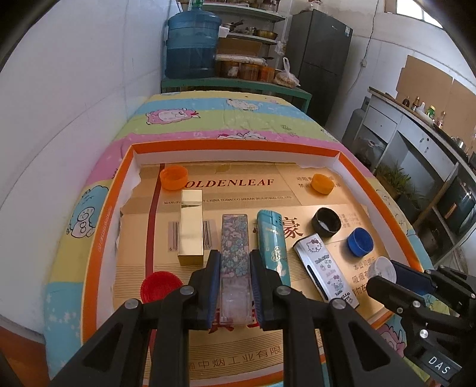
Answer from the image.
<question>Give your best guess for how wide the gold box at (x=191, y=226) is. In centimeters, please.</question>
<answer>I'd estimate 1.8 cm.</answer>
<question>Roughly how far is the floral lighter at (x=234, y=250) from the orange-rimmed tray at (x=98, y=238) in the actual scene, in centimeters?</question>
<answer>About 10.1 cm apart.</answer>
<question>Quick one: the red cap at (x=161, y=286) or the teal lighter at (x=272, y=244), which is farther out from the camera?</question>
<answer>The teal lighter is further.</answer>
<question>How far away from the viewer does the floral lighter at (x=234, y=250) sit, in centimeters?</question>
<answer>Its depth is about 12.0 cm.</answer>
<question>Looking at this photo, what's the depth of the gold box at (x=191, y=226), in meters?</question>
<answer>I'd say 0.130 m.</answer>
